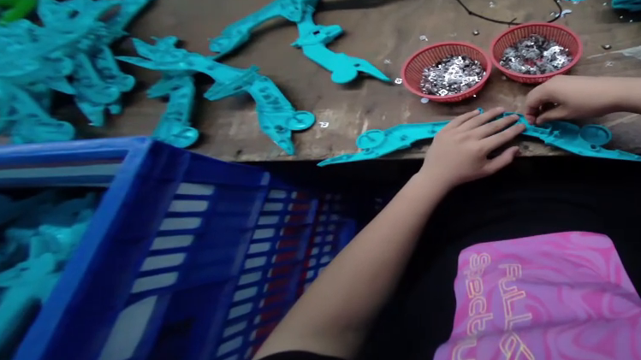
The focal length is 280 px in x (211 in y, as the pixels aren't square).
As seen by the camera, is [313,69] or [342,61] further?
[313,69]

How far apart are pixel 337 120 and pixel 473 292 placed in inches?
14.98

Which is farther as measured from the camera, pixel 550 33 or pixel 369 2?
pixel 369 2

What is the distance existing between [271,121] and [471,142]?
1.134 feet

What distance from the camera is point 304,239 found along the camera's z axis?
68.4 centimetres

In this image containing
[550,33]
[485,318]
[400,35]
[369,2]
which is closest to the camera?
[485,318]

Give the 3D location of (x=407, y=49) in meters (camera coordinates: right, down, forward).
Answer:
(0.113, -0.299, 0.468)

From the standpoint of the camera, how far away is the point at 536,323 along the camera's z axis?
19.8 cm

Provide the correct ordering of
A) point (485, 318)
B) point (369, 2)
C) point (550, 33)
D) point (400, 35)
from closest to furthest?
point (485, 318) < point (550, 33) < point (400, 35) < point (369, 2)

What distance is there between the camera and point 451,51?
0.39 metres

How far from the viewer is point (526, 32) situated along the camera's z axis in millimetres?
319

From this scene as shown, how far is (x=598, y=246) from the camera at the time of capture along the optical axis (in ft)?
0.71

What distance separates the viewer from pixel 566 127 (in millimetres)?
265

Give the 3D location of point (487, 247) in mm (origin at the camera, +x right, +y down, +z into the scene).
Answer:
(167, 113, 302)

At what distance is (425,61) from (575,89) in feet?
0.91

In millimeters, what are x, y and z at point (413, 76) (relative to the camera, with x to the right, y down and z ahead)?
(115, -215, 434)

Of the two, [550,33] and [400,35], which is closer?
[550,33]

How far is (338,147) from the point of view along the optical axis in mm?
490

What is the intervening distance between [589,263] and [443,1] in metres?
0.62

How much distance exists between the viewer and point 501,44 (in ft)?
1.14

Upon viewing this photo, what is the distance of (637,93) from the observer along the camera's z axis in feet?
0.47

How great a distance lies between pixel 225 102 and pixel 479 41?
1.550ft

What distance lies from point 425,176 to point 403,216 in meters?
0.07
